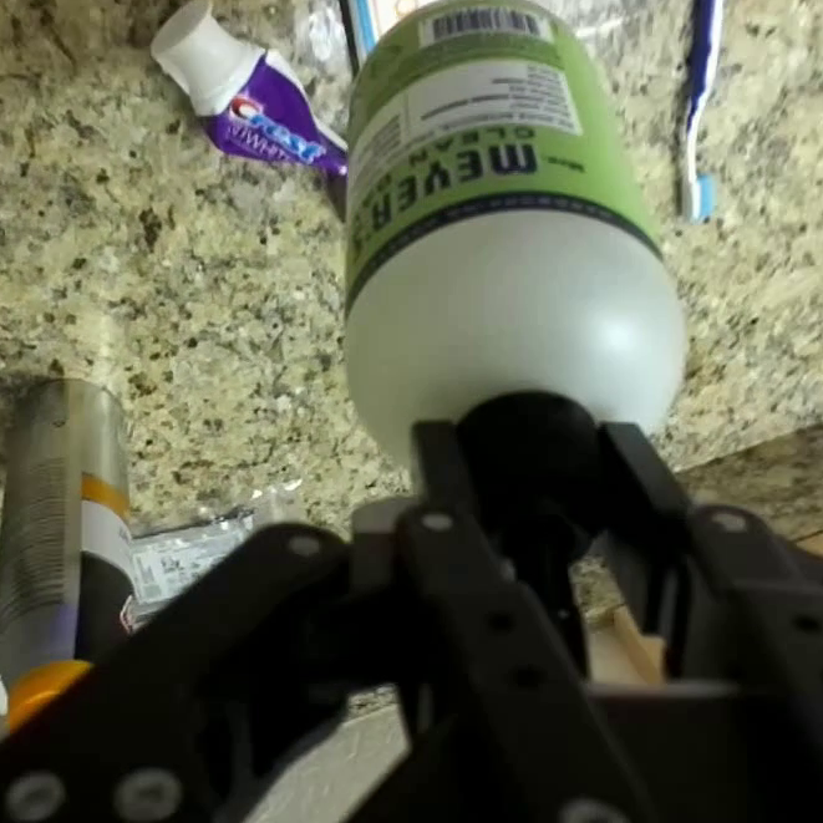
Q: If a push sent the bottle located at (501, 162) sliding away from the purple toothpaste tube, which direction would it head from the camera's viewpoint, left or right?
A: Right
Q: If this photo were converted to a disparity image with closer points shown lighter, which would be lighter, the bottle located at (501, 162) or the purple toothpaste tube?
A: The bottle
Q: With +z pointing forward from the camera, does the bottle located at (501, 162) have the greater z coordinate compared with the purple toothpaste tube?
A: No
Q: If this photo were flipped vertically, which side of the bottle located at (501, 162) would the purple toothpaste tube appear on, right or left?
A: Left
